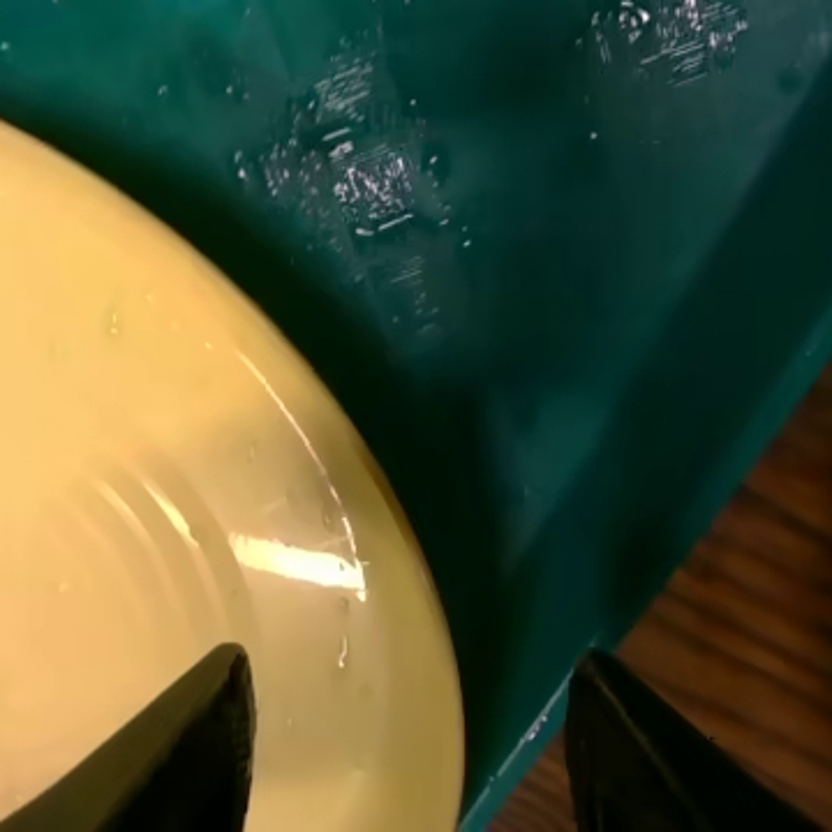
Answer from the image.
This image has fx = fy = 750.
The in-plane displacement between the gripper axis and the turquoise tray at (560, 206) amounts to 2 cm to the right and 5 cm up.
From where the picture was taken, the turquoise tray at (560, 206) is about 10 cm away.
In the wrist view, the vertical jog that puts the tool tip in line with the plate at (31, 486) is 1 cm up.
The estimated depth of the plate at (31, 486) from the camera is 12 cm.
